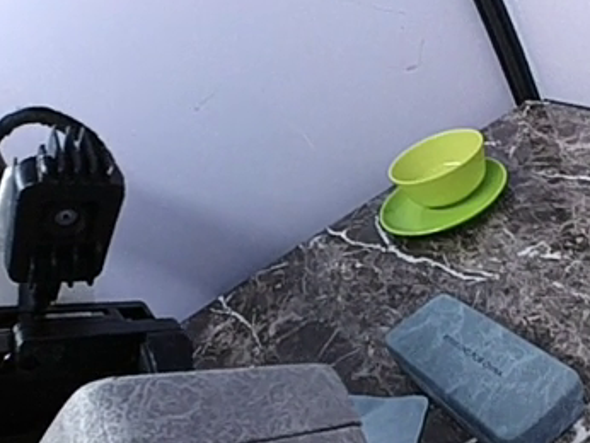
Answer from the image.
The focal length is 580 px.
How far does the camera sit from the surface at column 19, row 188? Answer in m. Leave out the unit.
0.16
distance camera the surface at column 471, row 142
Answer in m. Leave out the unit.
0.63
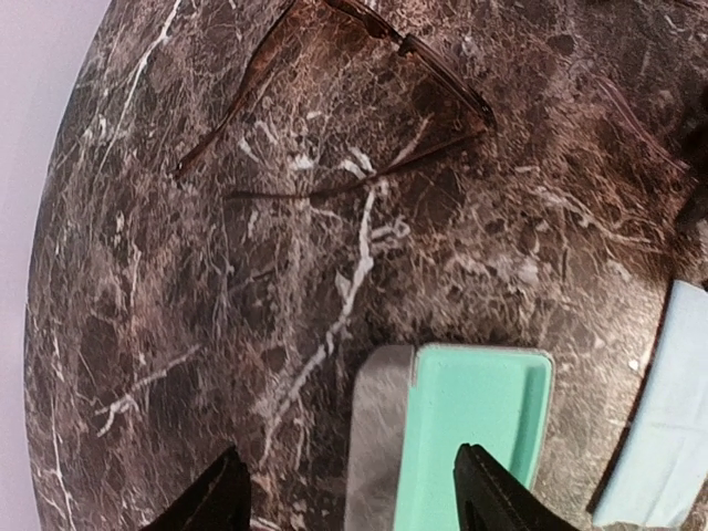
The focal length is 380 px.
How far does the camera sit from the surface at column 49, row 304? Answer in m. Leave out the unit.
0.30
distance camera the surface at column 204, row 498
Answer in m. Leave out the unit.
0.07
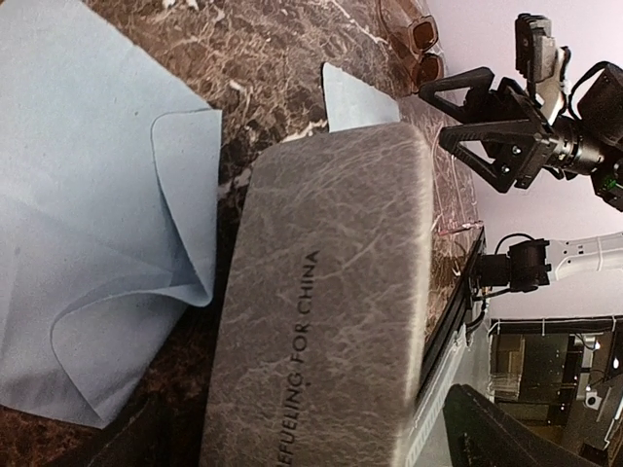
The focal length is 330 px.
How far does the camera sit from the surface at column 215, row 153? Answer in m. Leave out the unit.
0.13
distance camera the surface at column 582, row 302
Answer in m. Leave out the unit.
0.63
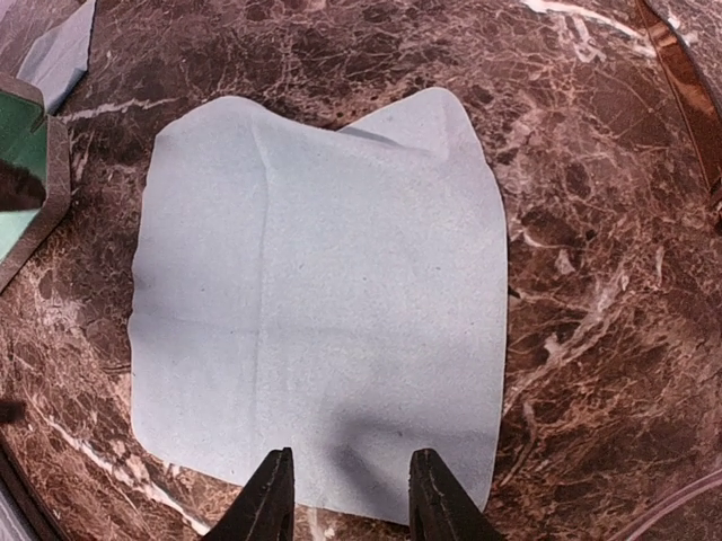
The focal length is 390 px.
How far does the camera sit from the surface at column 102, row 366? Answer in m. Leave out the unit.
0.14
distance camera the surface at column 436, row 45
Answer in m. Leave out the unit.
0.11
